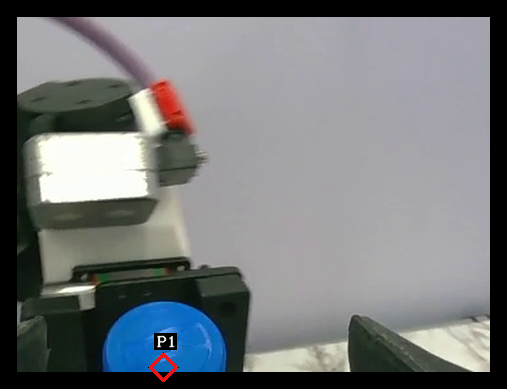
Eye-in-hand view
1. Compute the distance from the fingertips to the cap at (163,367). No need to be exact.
3 cm.
